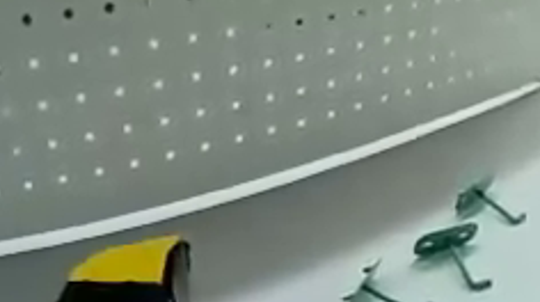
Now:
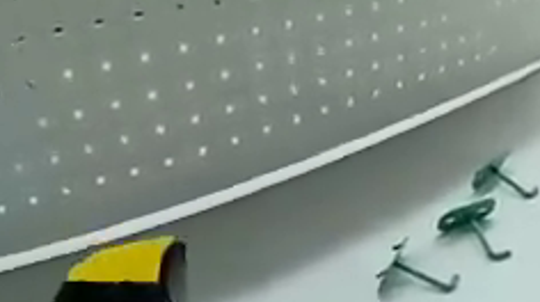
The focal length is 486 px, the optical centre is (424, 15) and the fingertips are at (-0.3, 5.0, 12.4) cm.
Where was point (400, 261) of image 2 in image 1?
[370, 285]
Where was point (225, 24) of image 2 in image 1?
[203, 22]
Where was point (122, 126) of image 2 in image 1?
[88, 122]
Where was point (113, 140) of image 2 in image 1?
[78, 136]
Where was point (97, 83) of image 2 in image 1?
[63, 74]
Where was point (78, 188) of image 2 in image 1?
[41, 184]
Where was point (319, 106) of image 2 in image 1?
[296, 117]
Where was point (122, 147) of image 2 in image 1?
[87, 144]
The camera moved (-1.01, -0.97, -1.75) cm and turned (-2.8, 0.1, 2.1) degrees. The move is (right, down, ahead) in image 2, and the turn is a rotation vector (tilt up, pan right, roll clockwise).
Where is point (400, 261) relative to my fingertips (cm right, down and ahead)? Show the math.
In image 1: (370, 285)
Lens distortion: too large to triangulate
Depth by eye ≈ 28.5 cm
Right of the camera ≈ -1.5 cm
Down from the camera ≈ 15.8 cm
Offset = (right, down, depth) − fingertips = (-1.5, 15.8, 28.5) − (-0.3, 5.0, 12.4) = (-1.2, 10.8, 16.1) cm
Is that point where the fingertips would close? no
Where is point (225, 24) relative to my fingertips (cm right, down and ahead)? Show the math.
In image 1: (203, 22)
Lens distortion: too large to triangulate
Depth by eye ≈ 29.5 cm
Right of the camera ≈ -12.9 cm
Down from the camera ≈ 0.5 cm
Offset = (right, down, depth) − fingertips = (-12.9, 0.5, 29.5) − (-0.3, 5.0, 12.4) = (-12.6, -4.5, 17.1) cm
Is that point where the fingertips would close? no
